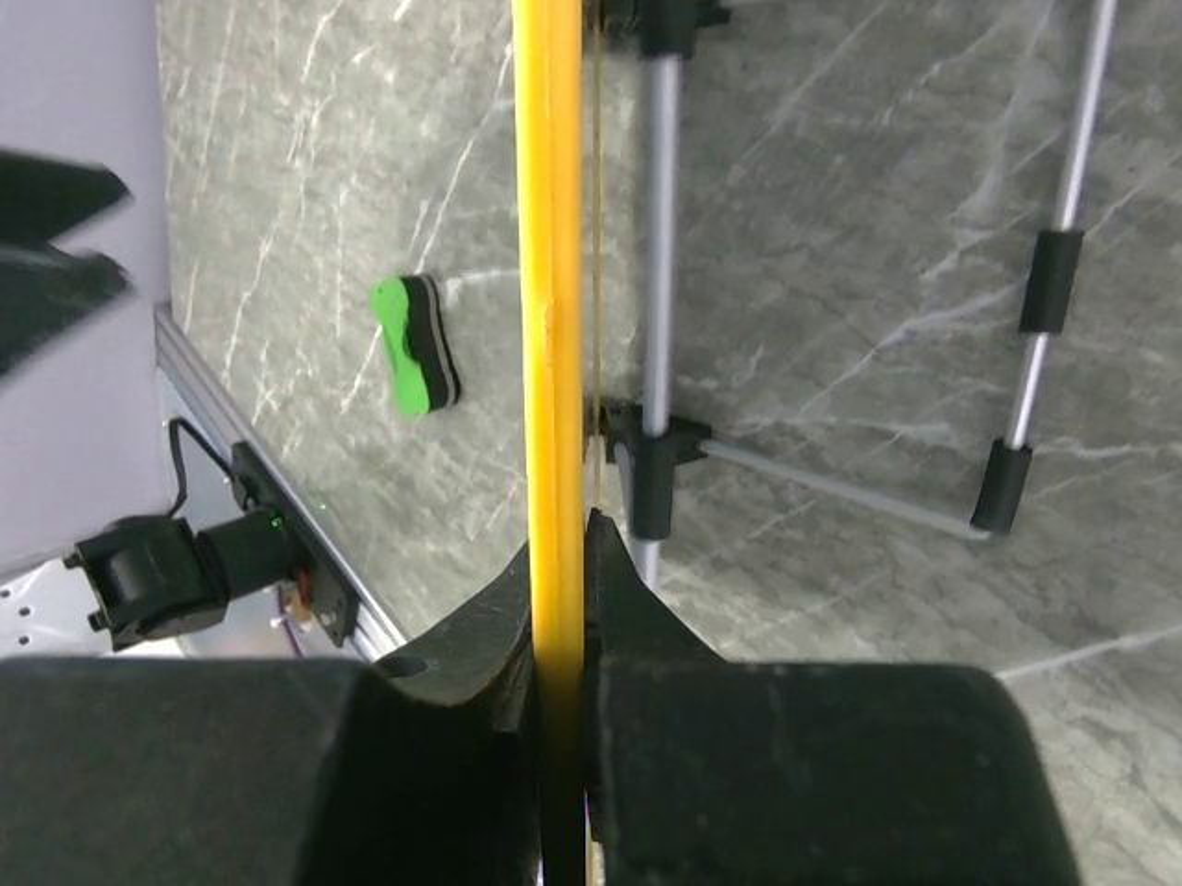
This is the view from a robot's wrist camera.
**how long the green eraser is (cm)? Roughly is fine.**
7 centimetres.

**Could you tell me the width of the green eraser (cm)? Roughly is fine.**
3 centimetres.

**Range to the green eraser (cm)? Roughly is fine.**
37 centimetres.

